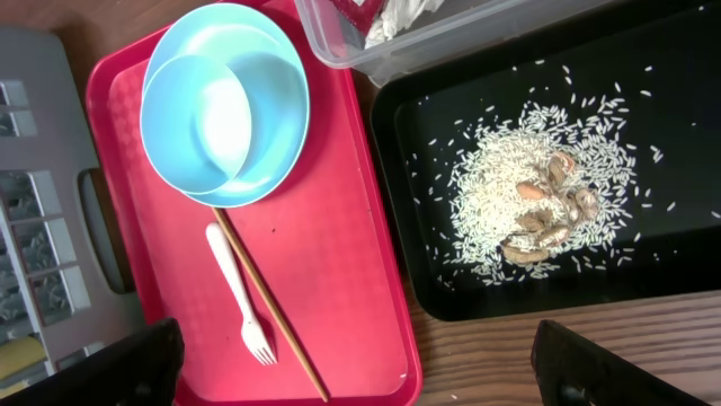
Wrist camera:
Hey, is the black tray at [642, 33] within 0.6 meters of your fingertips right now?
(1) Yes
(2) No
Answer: (1) Yes
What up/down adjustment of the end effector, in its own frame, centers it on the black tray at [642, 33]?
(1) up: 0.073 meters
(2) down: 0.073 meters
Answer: (1) up: 0.073 meters
